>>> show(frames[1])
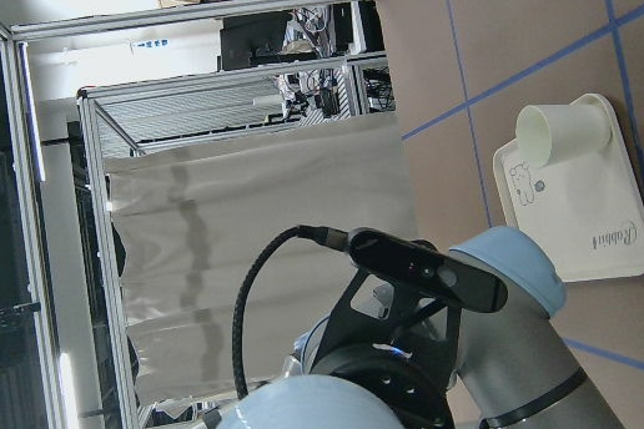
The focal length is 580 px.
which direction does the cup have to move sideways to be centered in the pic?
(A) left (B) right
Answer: (A) left
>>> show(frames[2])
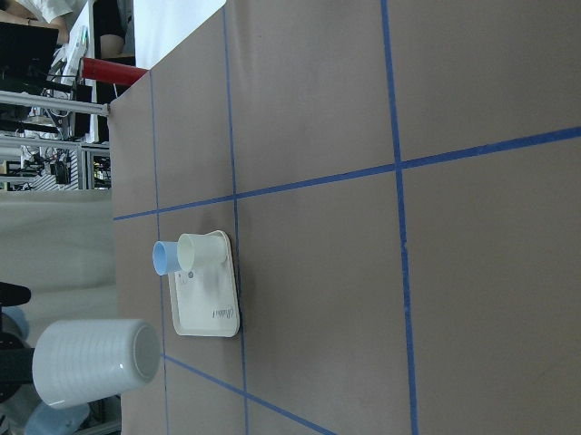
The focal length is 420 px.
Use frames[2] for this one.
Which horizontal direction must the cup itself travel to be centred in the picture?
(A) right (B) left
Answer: (A) right
